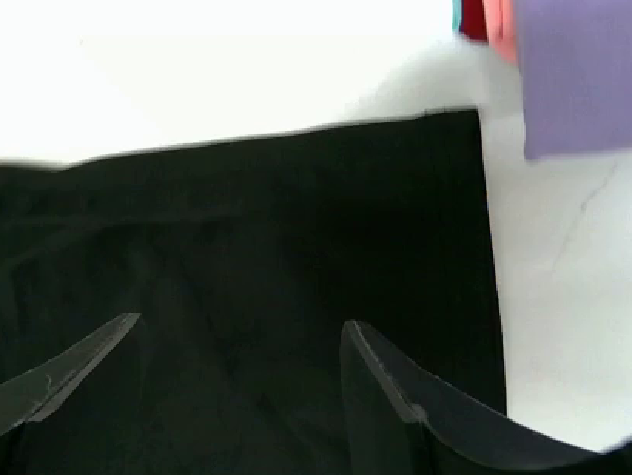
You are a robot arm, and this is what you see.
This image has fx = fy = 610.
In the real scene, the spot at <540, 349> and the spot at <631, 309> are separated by 3.8 cm, point to point.
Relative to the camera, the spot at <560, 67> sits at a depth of 16.7 cm.
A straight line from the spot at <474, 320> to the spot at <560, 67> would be 12.3 cm long.
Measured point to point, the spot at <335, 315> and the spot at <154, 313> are 8.7 cm apart.
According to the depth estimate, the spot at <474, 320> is 26.0 cm from the camera.
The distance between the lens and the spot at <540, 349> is 26.1 cm.
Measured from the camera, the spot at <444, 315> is 26.1 cm away.
